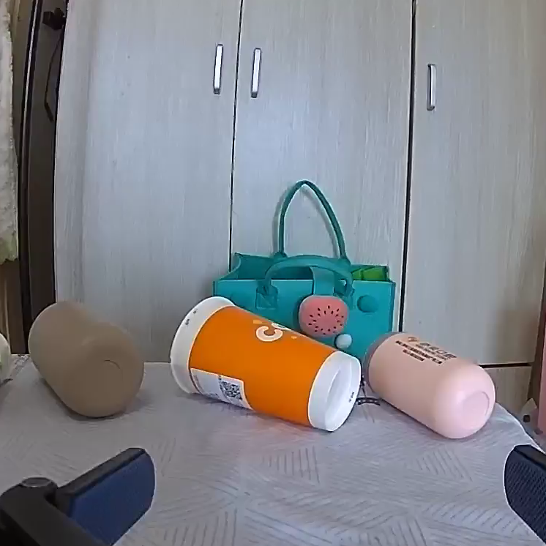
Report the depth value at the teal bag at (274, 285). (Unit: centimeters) Close to 84.8cm.
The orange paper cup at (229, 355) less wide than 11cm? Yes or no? Yes
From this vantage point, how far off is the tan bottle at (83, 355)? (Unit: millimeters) Approximately 368mm.
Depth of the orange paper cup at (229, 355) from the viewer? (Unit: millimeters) Approximately 409mm.
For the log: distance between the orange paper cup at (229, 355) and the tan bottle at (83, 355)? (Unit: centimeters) The distance is about 11.1cm.
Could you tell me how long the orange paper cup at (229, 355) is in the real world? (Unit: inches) It's 5.9in long.
